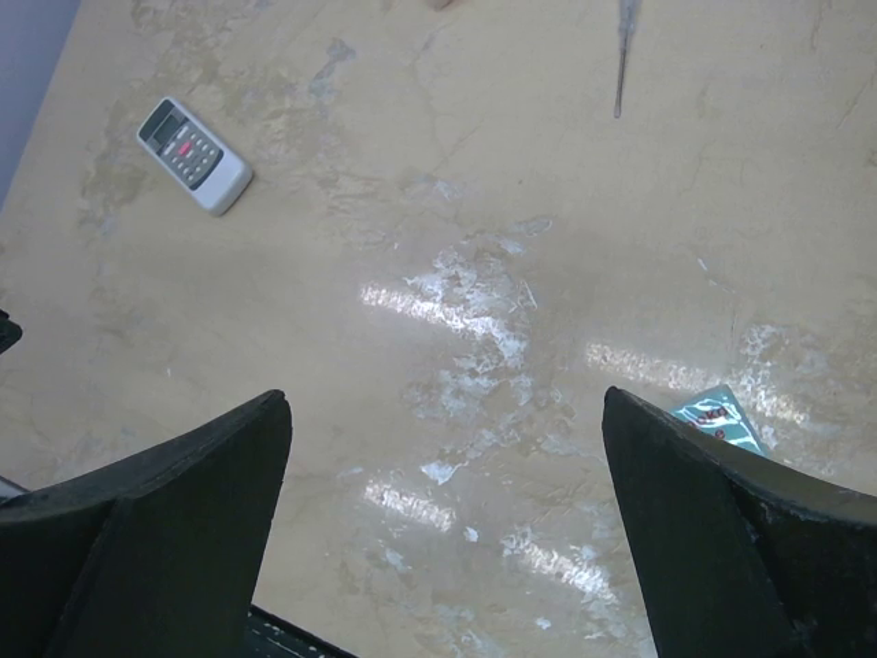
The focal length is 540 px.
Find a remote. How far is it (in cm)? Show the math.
Pixel: (199, 161)
Edges: (174, 177), (214, 133)
Size in pixels = √((214 - 174)² + (177 - 133)²) = 59 px
Actual size ≈ 5.3 cm
Distance from the camera = focal length × actual size / size in pixels = 540 × 5.3 / 59 = 48.5 cm
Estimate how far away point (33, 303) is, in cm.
52.7
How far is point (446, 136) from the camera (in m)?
0.425
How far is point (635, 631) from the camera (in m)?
0.328
